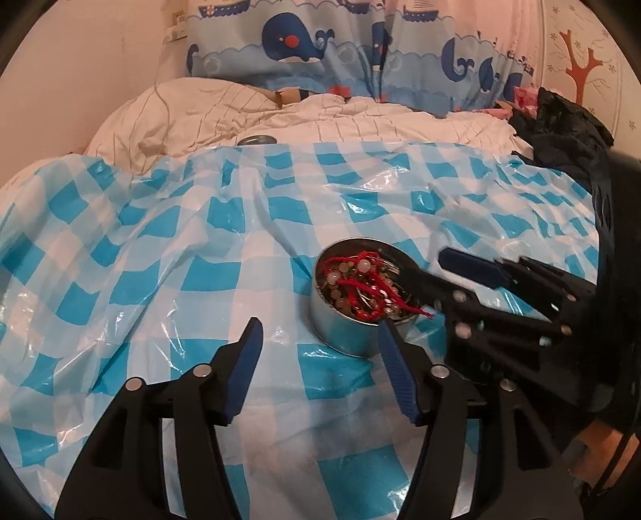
(1) Tell me how far into the scene the blue checked cloth at [168, 256] sits, measured from the camera. Round it.
Solution: around 0.22m
(2) depth from camera for the round tin at [353, 320]
Round it.
Solution: around 0.16m
(3) How far are the blue checked cloth at [168, 256] and the round tin at [353, 320] from each other? Round it.
Solution: around 0.19m
(4) Pick the farther one: the surface at [201, 271] or the surface at [240, 93].
Solution: the surface at [240, 93]
(5) the surface at [213, 156] vs the surface at [412, 325], which is further away
Solution: the surface at [213, 156]
(6) Compute the depth of the surface at [336, 50] in camera coordinates. Round it.
Solution: around 0.68m
